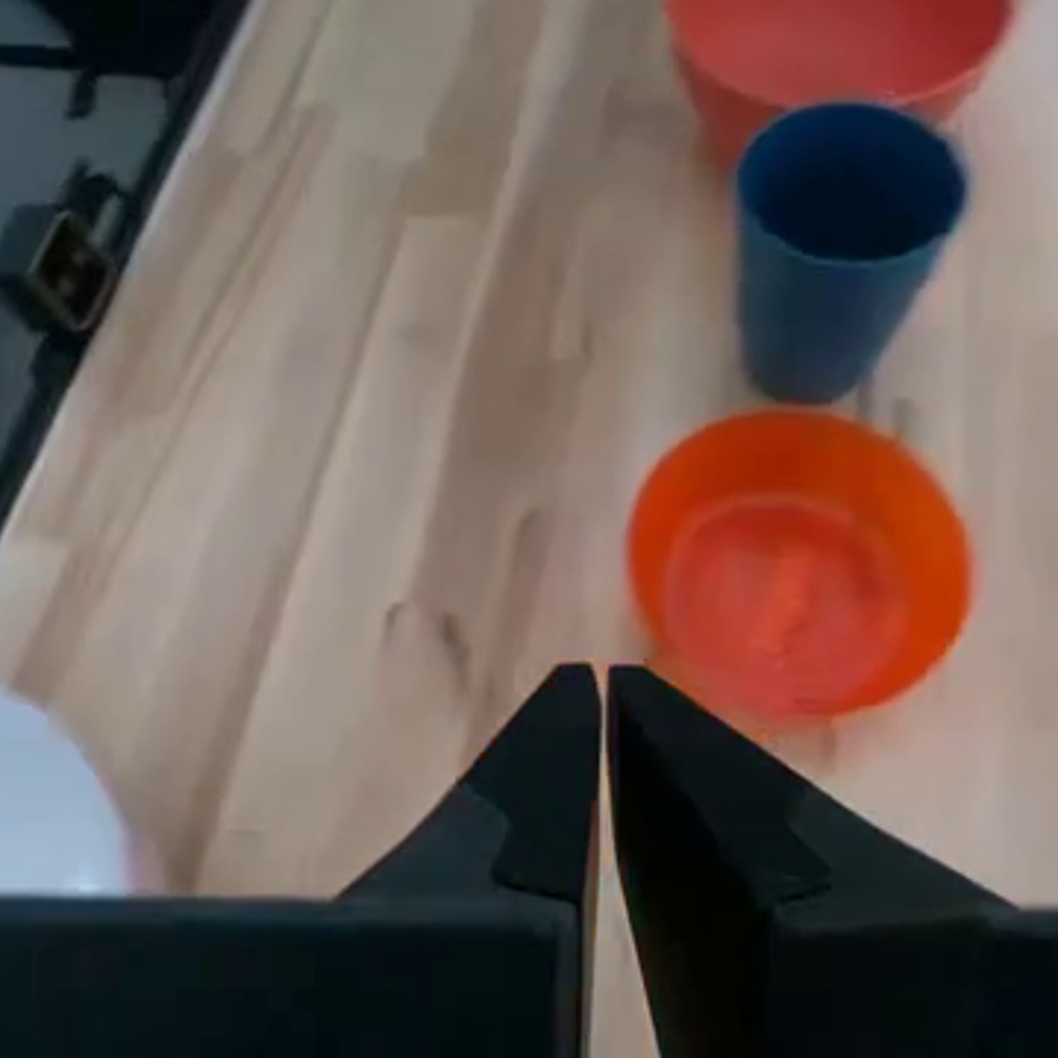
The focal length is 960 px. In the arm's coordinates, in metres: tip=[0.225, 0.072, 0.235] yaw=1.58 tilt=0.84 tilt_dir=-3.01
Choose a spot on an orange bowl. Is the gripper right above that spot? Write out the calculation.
Orange bowl: pixel (800, 562)
Spot straight below the gripper: (633, 916)
Gap right in the picture ≈ 0.073 m
Gap up in the picture ≈ 0.130 m
Picture right, in the arm's axes = (cos(yaw), sin(yaw)) = (cos(1.58), sin(1.58)) = (-0.009, 1.000)
Picture up, in the arm's axes = (-sin(yaw), cos(yaw)) = (-1.000, -0.009)
Move = gap right × picture right + gap up × picture up = 0.073 × (-0.009, 1.000) + 0.130 × (-1.000, -0.009) = (-0.131, 0.072) m
Target = tip + move = (0.225, 0.072) + (-0.131, 0.072) = (0.094, 0.144) m
Distance to move = √((-0.131)² + 0.072²) = 0.149 m
Lined up (within 0.02 m)? 0.149 ≥ 0.02, so no
